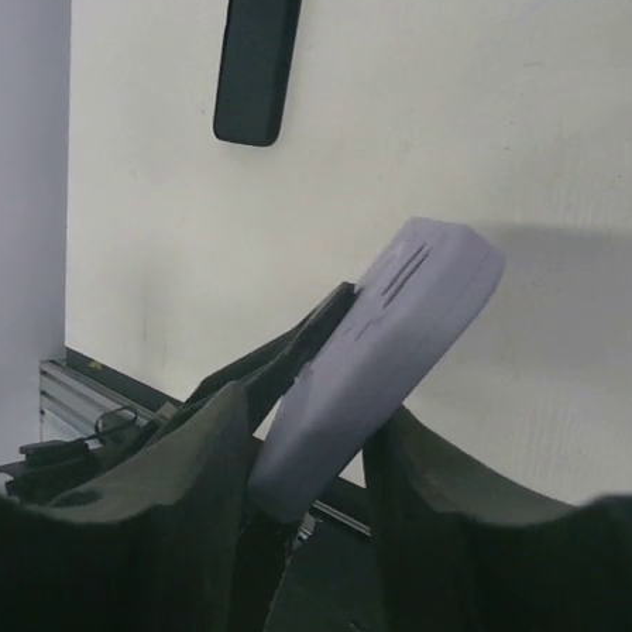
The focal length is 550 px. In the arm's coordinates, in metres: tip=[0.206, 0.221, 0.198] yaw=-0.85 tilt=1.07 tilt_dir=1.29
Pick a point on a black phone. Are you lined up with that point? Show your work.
Black phone: pixel (260, 58)
Spot straight below the gripper: (567, 347)
Offset right in the image ~ -0.225 m
Offset up in the image ~ 0.208 m
Image right, in the arm's axes = (cos(yaw), sin(yaw)) = (cos(-0.85), sin(-0.85)) = (0.660, -0.751)
Image up, in the arm's axes = (-sin(yaw), cos(yaw)) = (0.751, 0.660)
Move = offset right * image right + offset up * image up = -0.225 * (0.660, -0.751) + 0.208 * (0.751, 0.660) = (0.008, 0.306) m
Goal = tip + move = (0.206, 0.221) + (0.008, 0.306) = (0.214, 0.527) m
Distance to move = sqrt(0.008**2 + 0.306**2) = 0.306 m
Lined up (within 0.02 m)? 0.306 >= 0.02, so no
